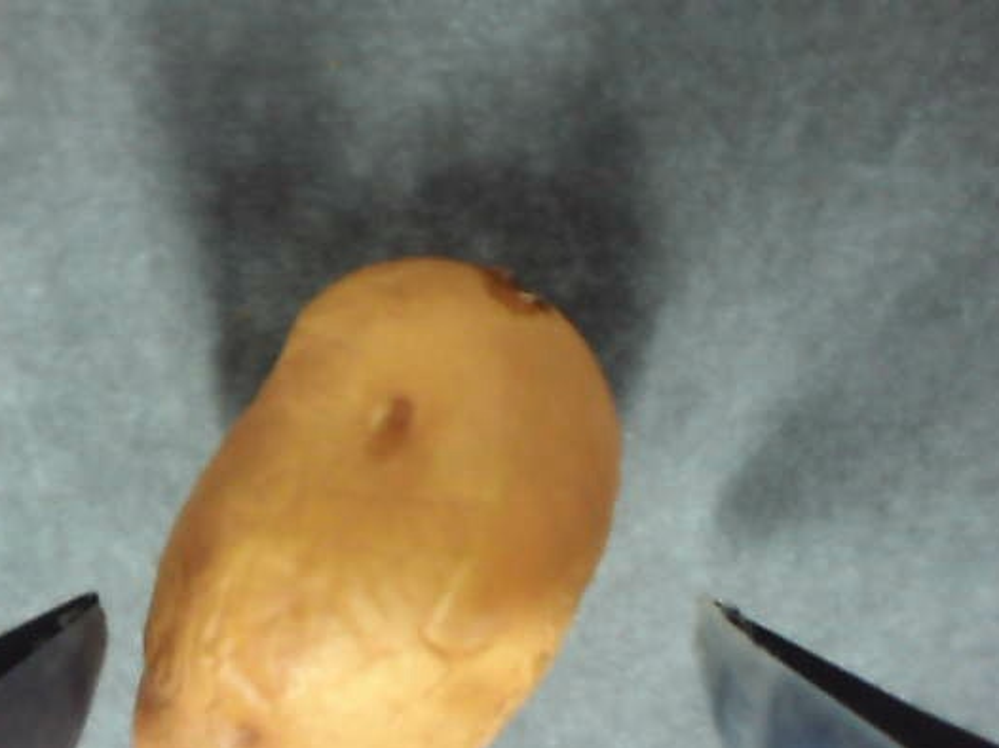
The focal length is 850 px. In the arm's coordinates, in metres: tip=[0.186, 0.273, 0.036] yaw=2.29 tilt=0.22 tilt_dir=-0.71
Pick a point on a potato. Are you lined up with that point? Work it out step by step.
Potato: pixel (388, 542)
Spot straight below the gripper: (416, 618)
Offset right in the image ≈ 0.002 m
Offset up in the image ≈ 0.028 m
Image right, in the arm's axes = (cos(yaw), sin(yaw)) = (cos(2.29), sin(2.29)) = (-0.659, 0.752)
Image up, in the arm's axes = (-sin(yaw), cos(yaw)) = (-0.752, -0.659)
Move = offset right × image right + offset up × image up = 0.002 × (-0.659, 0.752) + 0.028 × (-0.752, -0.659) = (-0.022, -0.017) m
Target = tip + move = (0.186, 0.273) + (-0.022, -0.017) = (0.164, 0.256) m
Length of the move = √((-0.022)² + (-0.017)²) = 0.028 m
Lined up (within 0.02 m)? 0.028 ≥ 0.02, so no
